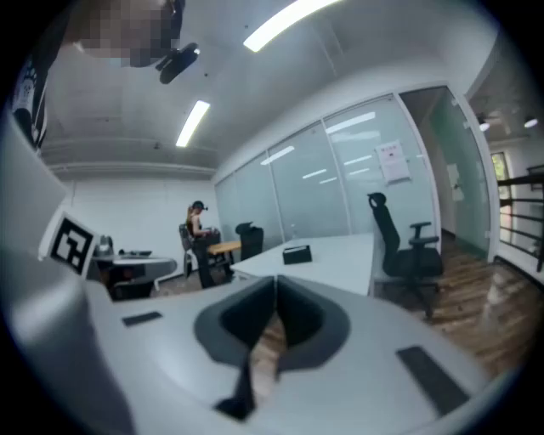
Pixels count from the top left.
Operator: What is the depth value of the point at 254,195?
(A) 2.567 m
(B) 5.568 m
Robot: A
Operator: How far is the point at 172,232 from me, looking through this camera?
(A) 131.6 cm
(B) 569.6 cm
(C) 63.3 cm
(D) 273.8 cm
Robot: D
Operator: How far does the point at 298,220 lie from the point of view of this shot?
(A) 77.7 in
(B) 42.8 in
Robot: A
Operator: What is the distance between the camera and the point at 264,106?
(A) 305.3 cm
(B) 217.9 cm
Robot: B
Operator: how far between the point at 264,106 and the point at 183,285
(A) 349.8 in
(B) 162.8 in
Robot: B
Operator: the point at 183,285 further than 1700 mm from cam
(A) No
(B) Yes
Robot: B
